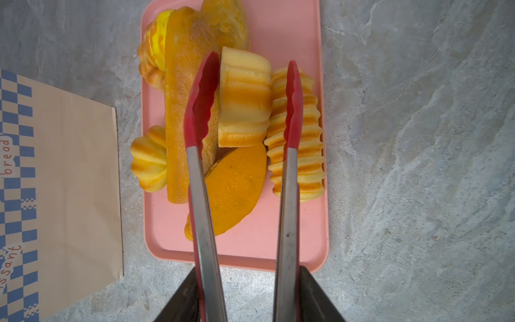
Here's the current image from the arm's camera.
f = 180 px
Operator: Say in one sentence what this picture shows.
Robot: A pair of tongs with red tips reaches over a pink tray of bread-like items on a grey marbled surface.
Operator: How wide does the ribbed roll seen at [245, 100] measure?
Robot: About 4.5 cm.
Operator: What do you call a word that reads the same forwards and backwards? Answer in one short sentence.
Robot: It is called a palindrome.
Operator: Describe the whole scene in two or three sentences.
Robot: Metal tongs with red tips are held over a pink tray piled with golden-brown and yellow bread-like pieces. The tray rests on a grey surface with a marbled look. At the left is part of a box with a blue checked side that has writing on it.
Operator: For the object seen at [251, 245] and the ribbed roll seen at [245, 100], which is farther from the camera?
Robot: It would be the object seen at [251, 245].
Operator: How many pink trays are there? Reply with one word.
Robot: One
